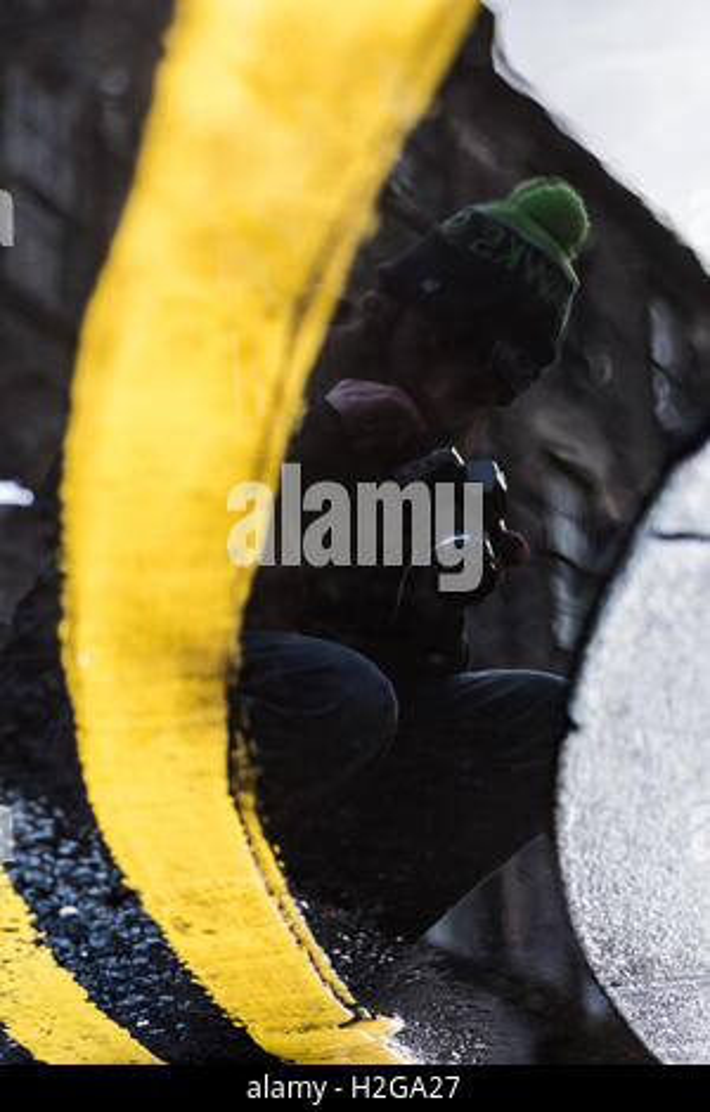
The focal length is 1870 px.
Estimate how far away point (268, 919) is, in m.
2.392
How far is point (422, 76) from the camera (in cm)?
224.8
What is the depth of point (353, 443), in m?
2.294
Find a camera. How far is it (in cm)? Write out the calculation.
Position in the image: (460, 524)
Endpoints: (453, 602), (455, 448)
Size in the image = √((455 − 453)² + (602 − 448)²) = 154 px
True size ≈ 19.0 cm
Depth = focal length × true size / size in the image = 1870 × 19.0 / 154 = 230.7 cm
